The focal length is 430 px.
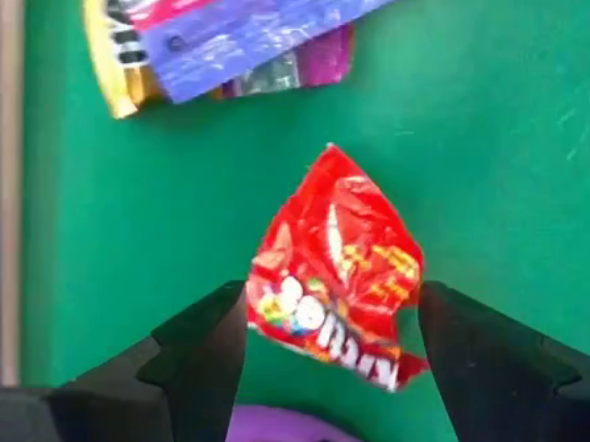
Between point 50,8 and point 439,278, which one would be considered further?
point 439,278

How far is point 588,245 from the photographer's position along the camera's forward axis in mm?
138

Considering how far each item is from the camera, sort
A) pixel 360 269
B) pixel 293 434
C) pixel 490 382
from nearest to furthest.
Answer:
pixel 490 382 → pixel 360 269 → pixel 293 434

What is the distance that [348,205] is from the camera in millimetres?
113

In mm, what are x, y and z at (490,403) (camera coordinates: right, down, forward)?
(35, 32, 74)

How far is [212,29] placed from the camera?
4.13 inches

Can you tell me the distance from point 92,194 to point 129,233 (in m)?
0.017

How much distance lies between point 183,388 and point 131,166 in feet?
0.297

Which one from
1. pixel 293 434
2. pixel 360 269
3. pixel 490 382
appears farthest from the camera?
pixel 293 434

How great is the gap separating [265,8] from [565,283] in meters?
0.130

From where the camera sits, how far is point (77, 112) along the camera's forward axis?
129 mm

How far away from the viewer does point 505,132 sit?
126 millimetres

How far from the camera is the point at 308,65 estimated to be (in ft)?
0.387

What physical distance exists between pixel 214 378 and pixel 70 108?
0.318 feet

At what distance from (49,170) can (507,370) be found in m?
0.138

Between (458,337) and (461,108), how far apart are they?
71mm

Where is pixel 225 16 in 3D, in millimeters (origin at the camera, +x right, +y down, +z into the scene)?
(-17, -50, 104)

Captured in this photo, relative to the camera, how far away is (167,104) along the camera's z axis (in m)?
0.127

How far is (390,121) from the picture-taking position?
0.414 feet

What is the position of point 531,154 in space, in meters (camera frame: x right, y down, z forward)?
(0.072, -0.020, 0.128)

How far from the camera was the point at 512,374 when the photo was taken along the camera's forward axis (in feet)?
0.220

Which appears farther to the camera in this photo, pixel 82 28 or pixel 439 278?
pixel 439 278

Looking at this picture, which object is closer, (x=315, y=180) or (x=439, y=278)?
(x=315, y=180)
